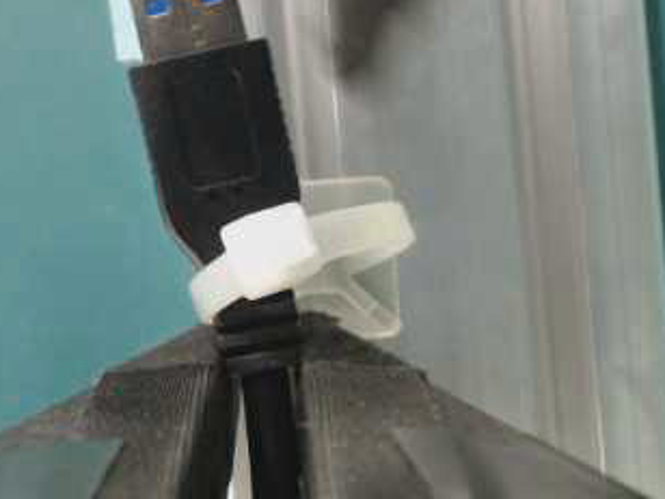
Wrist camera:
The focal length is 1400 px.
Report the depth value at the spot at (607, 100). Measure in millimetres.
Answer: about 193 millimetres
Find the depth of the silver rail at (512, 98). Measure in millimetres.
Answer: about 193 millimetres
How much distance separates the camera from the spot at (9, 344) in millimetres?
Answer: about 208 millimetres
